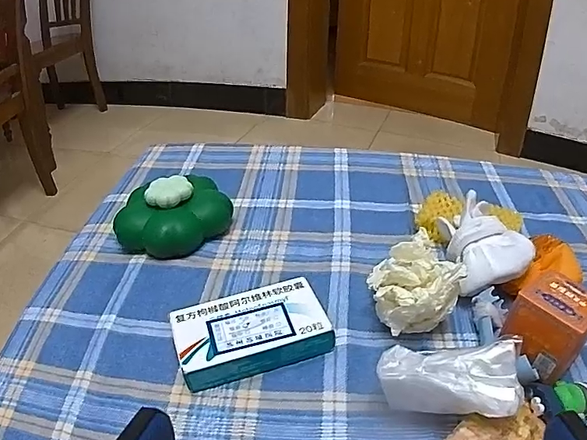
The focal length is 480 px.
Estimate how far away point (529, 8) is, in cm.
143.8
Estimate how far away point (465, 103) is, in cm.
194.6
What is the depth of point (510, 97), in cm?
166.4
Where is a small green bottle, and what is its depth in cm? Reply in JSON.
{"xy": [578, 396], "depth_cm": 24.1}
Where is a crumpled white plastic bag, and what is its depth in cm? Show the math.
Position in the image: (446, 381)
Edges: (380, 385), (518, 377)
Span in the image = sqrt((518 - 380)^2 + (385 - 377)^2) = 138 px
Actual span: about 6.8 cm
Depth = focal length * actual span / span in the image = 480 * 6.8 / 138 = 23.7 cm
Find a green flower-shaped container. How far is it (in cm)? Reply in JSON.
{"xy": [171, 225], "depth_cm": 32.6}
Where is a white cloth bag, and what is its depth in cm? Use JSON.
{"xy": [485, 249], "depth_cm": 31.0}
